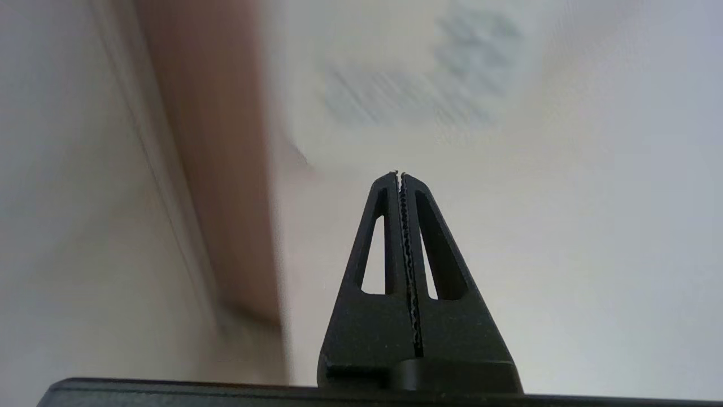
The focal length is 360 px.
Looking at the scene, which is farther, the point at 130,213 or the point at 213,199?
the point at 213,199

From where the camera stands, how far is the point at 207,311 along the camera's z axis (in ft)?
2.676

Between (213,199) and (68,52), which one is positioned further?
(213,199)

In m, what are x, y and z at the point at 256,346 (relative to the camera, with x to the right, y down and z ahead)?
(-0.267, 0.348, 0.887)

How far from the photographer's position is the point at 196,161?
2.167 feet

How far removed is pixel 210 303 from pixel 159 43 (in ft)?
1.826

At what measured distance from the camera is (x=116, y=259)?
1.749 feet

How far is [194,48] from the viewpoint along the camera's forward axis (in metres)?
0.528

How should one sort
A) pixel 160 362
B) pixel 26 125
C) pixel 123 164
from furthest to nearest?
1. pixel 160 362
2. pixel 123 164
3. pixel 26 125

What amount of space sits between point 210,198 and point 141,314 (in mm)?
238

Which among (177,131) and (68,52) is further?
(177,131)

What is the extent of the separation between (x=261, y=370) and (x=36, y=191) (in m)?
0.612

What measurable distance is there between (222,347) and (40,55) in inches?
27.85

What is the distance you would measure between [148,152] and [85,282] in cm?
20.1

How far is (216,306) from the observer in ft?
2.796

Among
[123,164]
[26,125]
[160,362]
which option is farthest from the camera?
[160,362]

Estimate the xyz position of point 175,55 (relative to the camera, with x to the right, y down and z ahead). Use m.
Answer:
(-0.280, -0.223, 0.531)

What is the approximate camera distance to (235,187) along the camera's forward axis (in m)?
0.695

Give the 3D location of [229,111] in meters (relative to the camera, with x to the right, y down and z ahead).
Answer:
(-0.220, -0.153, 0.584)

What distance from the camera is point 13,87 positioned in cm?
35.9

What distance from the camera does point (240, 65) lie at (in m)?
0.531

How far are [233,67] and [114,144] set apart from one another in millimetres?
195

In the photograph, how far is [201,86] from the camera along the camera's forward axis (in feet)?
1.853
